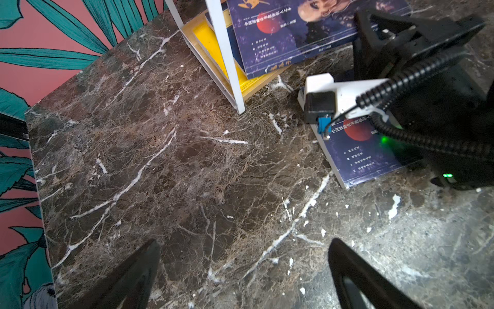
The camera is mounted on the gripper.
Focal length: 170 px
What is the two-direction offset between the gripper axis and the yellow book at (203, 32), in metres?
0.066 m left, then 0.121 m up.

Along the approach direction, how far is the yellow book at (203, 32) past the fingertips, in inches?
11.0 in.

